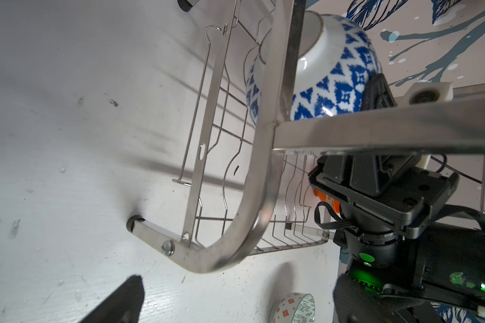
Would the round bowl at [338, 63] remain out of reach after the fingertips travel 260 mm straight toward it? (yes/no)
no
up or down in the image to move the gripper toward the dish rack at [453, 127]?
up
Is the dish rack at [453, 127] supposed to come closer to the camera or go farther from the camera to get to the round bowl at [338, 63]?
farther
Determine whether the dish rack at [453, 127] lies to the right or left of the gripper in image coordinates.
right
